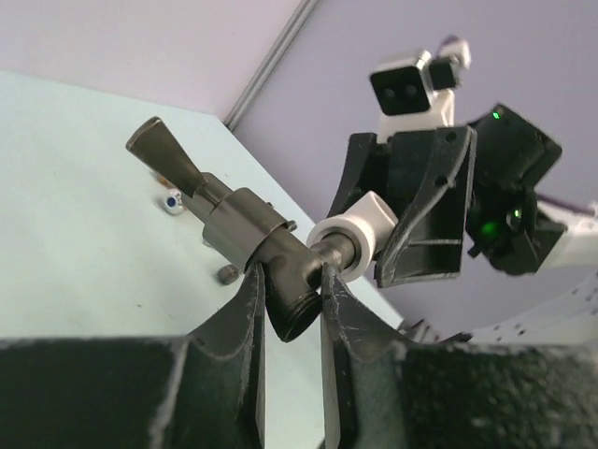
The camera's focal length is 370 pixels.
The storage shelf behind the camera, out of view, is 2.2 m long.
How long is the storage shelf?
2.2 m
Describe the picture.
Dark gripper fingers hold a dark, shiny metal-looking object over a pale table, with another robot arm reaching in from the right.
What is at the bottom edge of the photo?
It is a dark two-fingered gripper.
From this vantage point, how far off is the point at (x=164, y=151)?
~13.3 cm.
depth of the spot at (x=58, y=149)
~50.0 cm.
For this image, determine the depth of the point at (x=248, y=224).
~14.7 cm.
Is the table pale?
Yes, it's pale.
